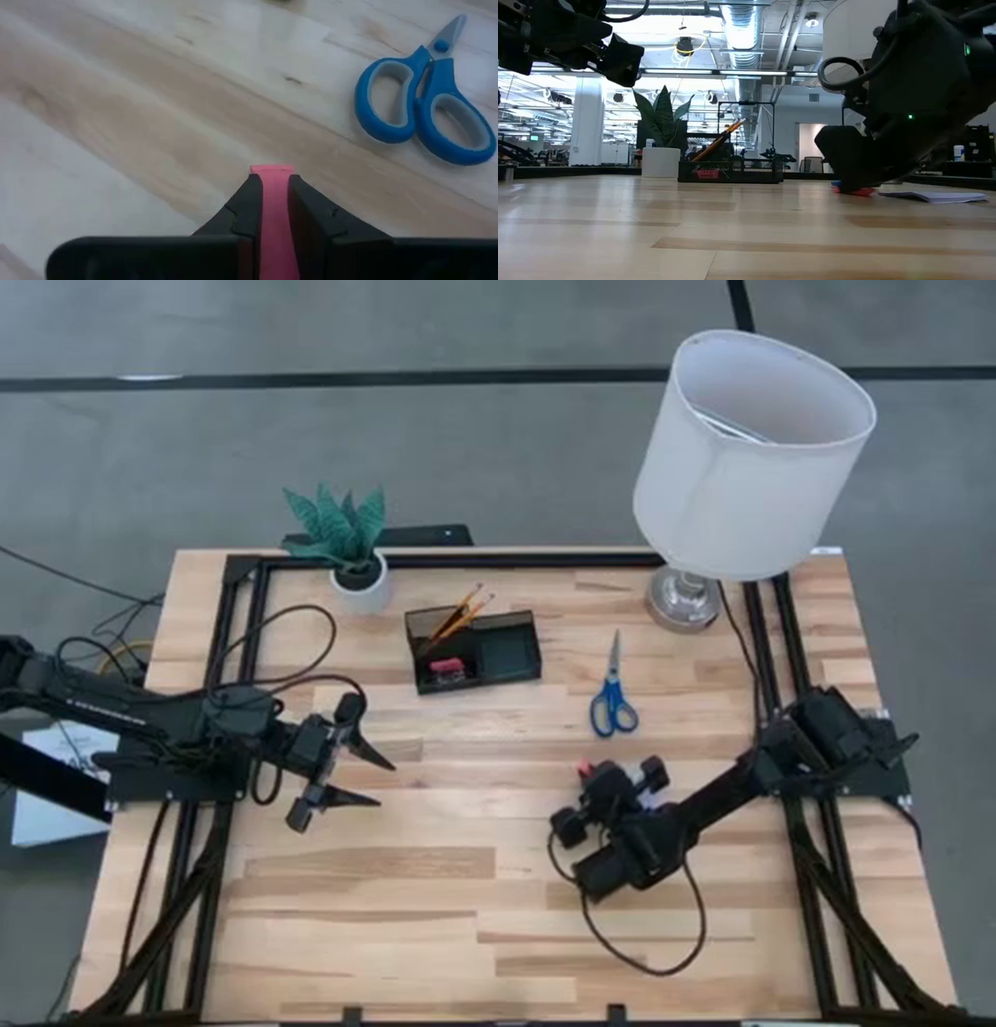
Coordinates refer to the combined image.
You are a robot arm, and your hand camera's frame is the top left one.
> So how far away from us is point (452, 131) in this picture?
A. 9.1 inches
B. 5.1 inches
B
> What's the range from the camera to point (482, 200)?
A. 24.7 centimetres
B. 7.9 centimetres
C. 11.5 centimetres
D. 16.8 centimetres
C
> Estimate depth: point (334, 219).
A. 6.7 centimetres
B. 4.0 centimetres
A
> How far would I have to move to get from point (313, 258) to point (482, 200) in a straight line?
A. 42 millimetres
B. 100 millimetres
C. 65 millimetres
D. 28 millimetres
B
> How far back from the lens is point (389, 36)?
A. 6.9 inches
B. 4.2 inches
A
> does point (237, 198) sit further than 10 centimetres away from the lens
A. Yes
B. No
B
